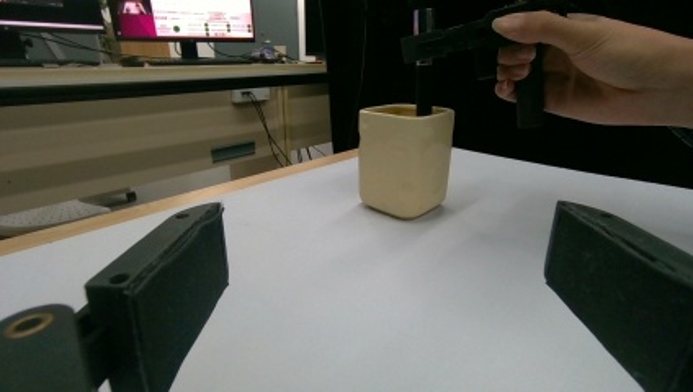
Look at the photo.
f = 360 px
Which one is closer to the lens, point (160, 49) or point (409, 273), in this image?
point (409, 273)
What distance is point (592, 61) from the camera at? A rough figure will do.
272 mm
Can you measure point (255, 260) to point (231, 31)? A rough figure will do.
1703 mm
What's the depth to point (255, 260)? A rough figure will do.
306 mm
